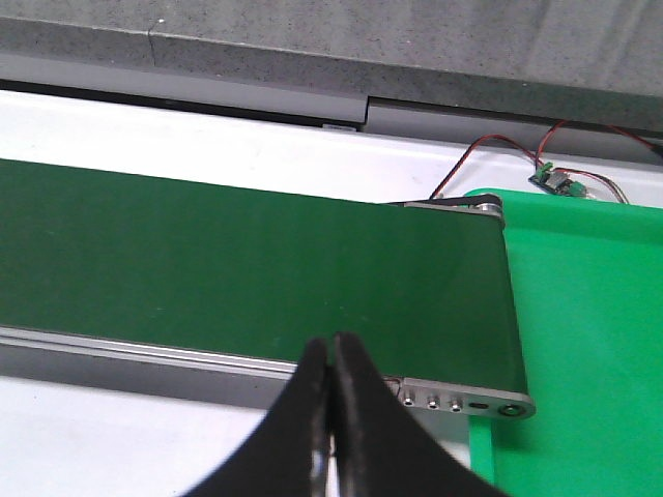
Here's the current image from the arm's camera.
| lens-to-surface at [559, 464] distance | 33.8 cm |
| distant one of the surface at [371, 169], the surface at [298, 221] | the surface at [371, 169] |
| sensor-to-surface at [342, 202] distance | 40.1 cm |
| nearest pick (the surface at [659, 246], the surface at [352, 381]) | the surface at [352, 381] |
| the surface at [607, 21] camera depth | 59.4 cm |
